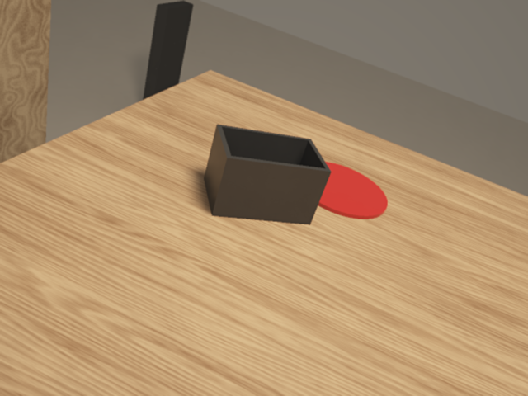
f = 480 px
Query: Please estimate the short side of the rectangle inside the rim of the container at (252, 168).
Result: approximately 4.8 cm
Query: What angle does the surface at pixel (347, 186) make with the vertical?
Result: approximately 90°
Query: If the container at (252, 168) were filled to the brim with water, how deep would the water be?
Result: approximately 4.9 cm
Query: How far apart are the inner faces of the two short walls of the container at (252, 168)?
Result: approximately 7.7 cm
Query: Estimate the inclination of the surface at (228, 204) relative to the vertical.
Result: approximately 0°
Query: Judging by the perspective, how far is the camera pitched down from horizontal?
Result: approximately 31°
